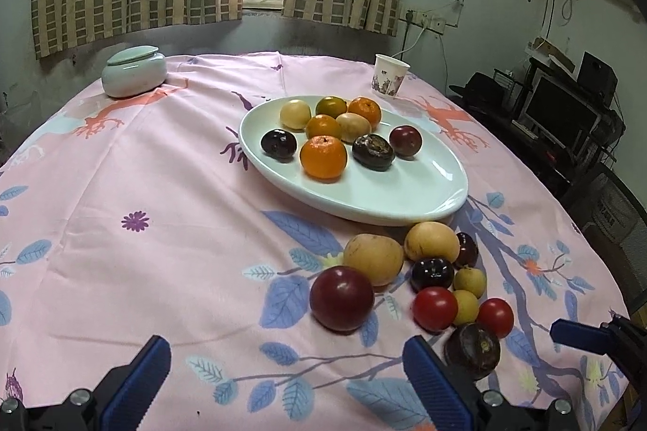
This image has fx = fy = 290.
Suppose a person claims the orange near 323,155 is farther from the lens than the paper cup. Is that person right or wrong?
wrong
Does the paper cup miss out on being the less distant of it and the orange near 323,155 from the lens?
yes
